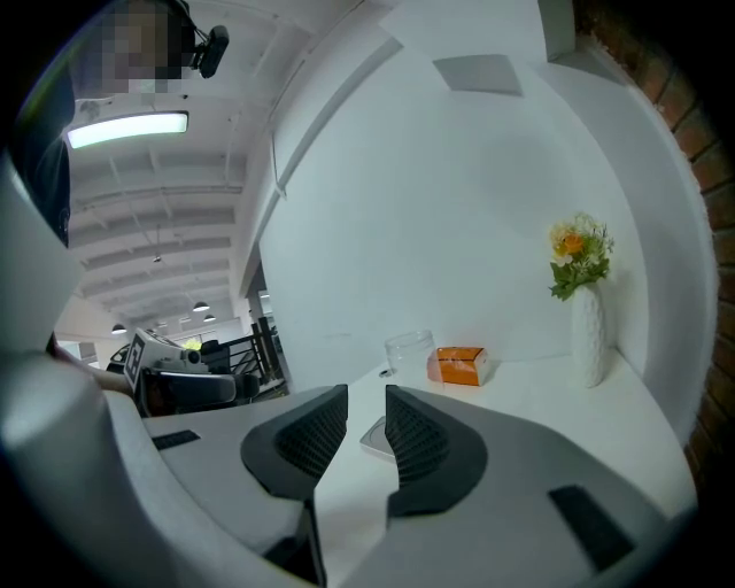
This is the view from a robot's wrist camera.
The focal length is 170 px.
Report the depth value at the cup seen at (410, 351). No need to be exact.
21 centimeters

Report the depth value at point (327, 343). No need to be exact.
107 centimeters

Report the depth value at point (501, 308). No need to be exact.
40 centimeters

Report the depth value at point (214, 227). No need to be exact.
285 centimeters

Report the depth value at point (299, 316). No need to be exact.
131 centimeters

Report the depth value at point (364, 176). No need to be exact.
66 centimeters

